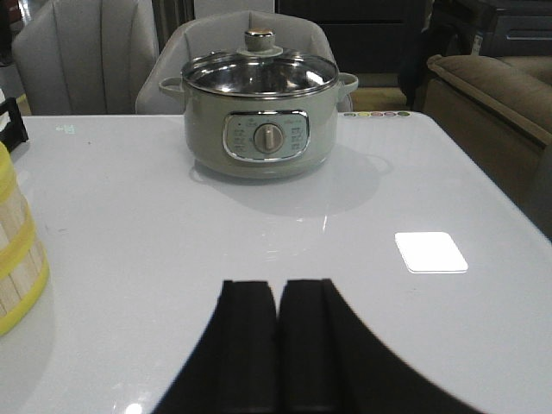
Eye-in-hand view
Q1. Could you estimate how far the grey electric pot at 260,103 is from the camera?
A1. 56.3 centimetres.

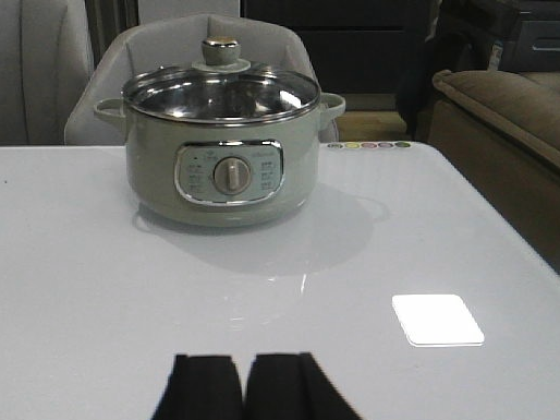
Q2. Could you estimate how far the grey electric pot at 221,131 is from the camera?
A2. 56.3 centimetres.

